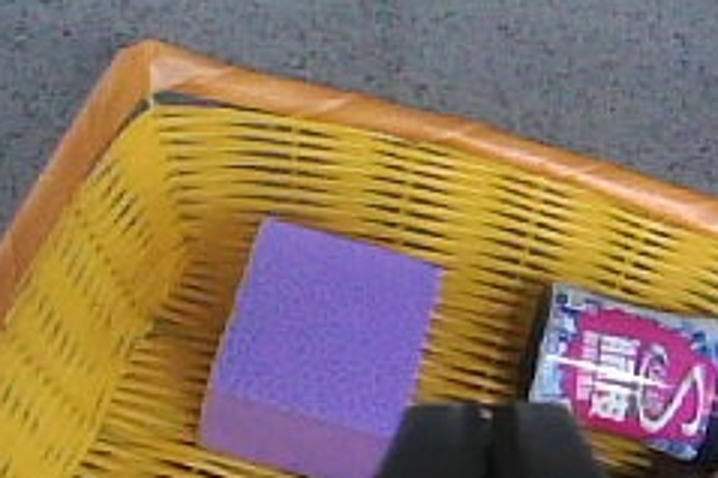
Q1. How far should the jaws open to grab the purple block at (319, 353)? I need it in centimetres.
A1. 5.9 centimetres.

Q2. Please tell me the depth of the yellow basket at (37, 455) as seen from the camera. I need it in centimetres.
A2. 45.6 centimetres.

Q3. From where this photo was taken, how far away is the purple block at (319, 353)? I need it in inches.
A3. 17.7 inches.

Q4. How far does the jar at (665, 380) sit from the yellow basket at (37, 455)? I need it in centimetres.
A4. 20.0 centimetres.

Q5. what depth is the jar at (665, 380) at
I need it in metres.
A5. 0.486 metres.

